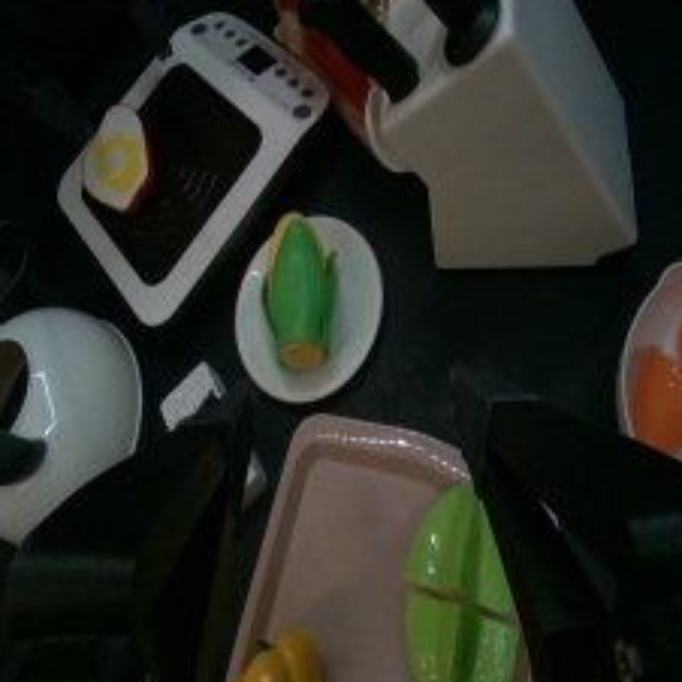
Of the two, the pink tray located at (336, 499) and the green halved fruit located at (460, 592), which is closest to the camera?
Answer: The green halved fruit
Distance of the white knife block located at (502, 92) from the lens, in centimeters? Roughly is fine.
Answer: ~21 cm
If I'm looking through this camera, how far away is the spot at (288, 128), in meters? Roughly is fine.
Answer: ~0.34 m
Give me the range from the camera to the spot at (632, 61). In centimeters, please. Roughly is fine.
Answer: ~32 cm
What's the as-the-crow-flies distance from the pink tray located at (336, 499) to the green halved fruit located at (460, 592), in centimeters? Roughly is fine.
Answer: ~9 cm
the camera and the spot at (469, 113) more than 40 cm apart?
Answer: No
